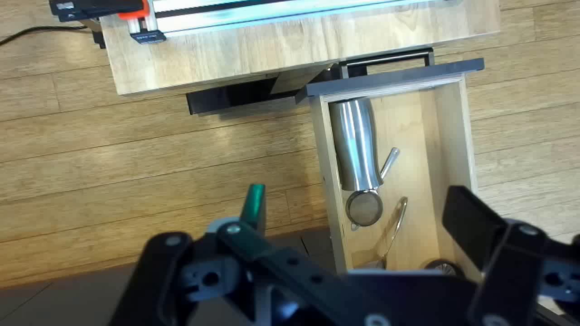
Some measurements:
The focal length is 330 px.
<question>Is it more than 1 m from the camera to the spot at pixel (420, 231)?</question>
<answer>no</answer>
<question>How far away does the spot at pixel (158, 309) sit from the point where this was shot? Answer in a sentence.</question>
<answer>The estimated depth of the spot at pixel (158, 309) from the camera is 0.081 m.</answer>
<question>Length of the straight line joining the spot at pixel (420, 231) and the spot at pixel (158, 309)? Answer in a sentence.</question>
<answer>The segment joining the spot at pixel (420, 231) and the spot at pixel (158, 309) has a length of 0.690 m.</answer>
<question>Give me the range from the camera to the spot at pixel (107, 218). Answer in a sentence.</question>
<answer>The z-distance from the camera to the spot at pixel (107, 218) is 1.332 m.</answer>
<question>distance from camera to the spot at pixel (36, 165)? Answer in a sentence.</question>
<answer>From the lens, the spot at pixel (36, 165) is about 1.299 m away.</answer>
